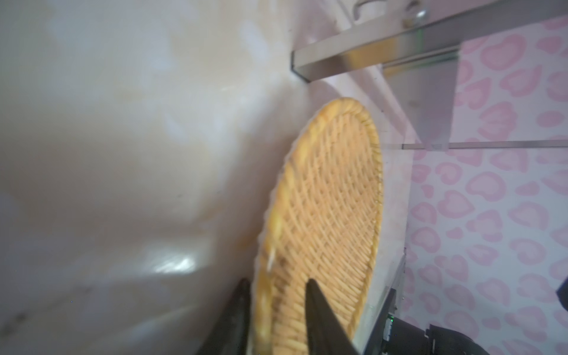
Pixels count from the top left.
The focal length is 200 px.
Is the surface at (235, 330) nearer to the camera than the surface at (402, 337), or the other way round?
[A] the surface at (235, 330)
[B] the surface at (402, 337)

[A]

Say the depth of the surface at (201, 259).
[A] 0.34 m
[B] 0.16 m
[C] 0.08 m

[C]

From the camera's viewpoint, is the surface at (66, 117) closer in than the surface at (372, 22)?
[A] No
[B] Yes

[B]

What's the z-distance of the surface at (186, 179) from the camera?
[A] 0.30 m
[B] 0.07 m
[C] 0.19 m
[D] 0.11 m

[B]

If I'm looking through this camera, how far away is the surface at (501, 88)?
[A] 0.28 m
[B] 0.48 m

[B]

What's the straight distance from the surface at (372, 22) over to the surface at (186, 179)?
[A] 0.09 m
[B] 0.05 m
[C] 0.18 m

[A]

